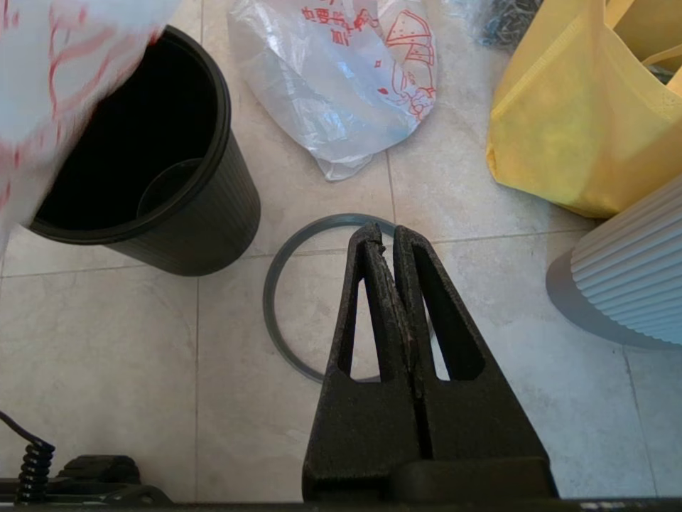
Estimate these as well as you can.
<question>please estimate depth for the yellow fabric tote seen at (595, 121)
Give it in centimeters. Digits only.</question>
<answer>48.7</answer>
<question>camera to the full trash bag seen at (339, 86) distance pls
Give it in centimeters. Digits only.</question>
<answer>60.7</answer>
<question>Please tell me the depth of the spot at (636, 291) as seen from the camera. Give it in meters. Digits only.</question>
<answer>0.460</answer>
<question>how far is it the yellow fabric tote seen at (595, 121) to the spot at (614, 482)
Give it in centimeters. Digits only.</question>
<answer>47.1</answer>
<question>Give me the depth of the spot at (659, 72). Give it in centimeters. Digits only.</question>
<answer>43.0</answer>
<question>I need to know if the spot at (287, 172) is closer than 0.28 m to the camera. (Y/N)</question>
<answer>N</answer>
